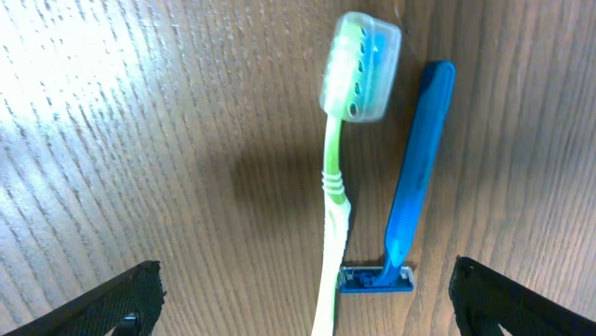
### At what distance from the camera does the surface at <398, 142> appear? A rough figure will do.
5 inches

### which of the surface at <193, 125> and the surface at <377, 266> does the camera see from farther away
the surface at <377, 266>

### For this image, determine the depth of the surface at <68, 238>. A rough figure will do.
5 inches

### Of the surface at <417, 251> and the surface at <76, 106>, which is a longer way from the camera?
the surface at <417, 251>

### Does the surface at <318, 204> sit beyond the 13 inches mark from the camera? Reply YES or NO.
NO

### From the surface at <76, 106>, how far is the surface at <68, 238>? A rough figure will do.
2 inches

